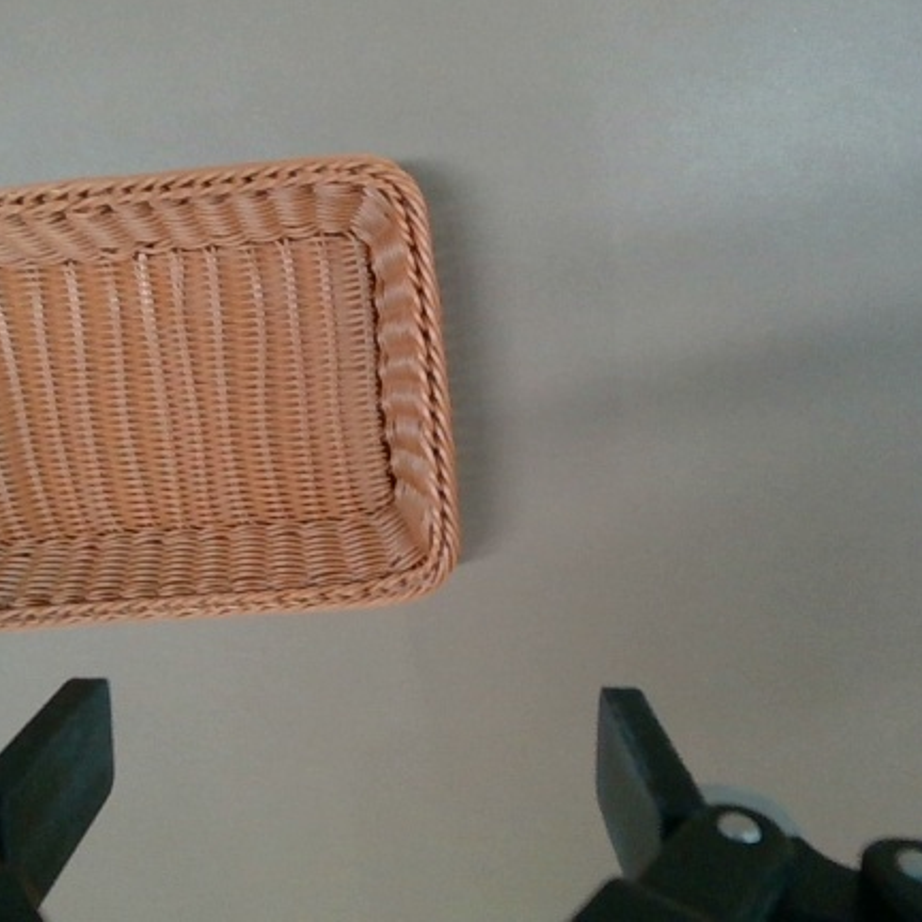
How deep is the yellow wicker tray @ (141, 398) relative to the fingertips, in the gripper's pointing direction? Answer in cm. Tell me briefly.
Something like 34.9 centimetres.

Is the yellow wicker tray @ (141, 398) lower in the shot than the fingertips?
No.

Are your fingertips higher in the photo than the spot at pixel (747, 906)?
Yes.

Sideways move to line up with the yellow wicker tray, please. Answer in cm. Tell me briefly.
Maybe 15.4 centimetres to the left.

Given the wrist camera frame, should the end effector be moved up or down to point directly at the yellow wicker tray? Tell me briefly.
It's up.

